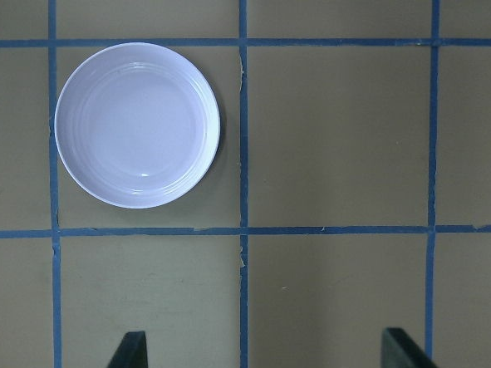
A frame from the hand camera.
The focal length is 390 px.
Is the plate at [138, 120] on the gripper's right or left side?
Left
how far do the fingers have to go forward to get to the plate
About 348 mm
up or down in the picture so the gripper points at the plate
Up
